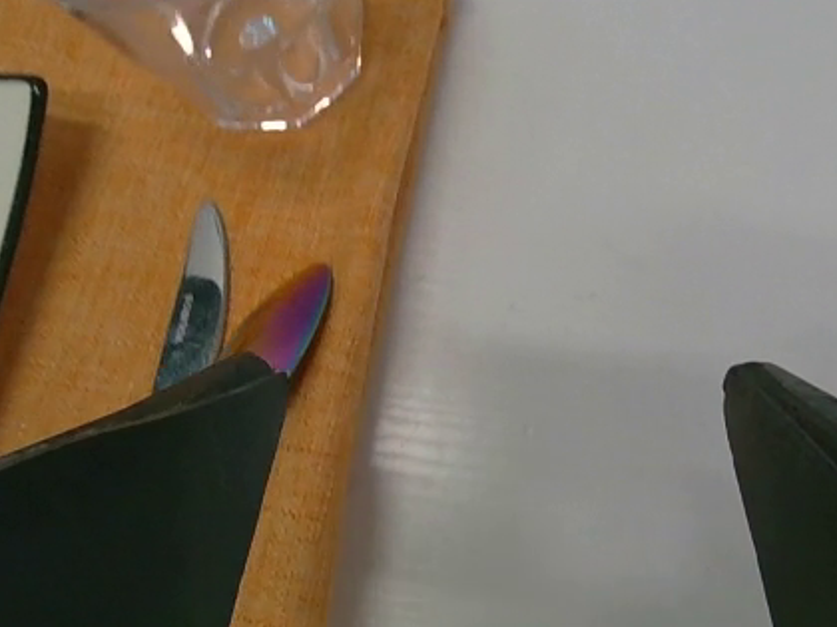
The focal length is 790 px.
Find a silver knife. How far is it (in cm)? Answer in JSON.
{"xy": [196, 327], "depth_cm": 22.9}
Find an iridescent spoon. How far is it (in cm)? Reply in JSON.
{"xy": [281, 329], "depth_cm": 21.7}
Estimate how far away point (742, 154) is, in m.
0.261
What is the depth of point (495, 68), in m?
0.268
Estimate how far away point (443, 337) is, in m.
0.236
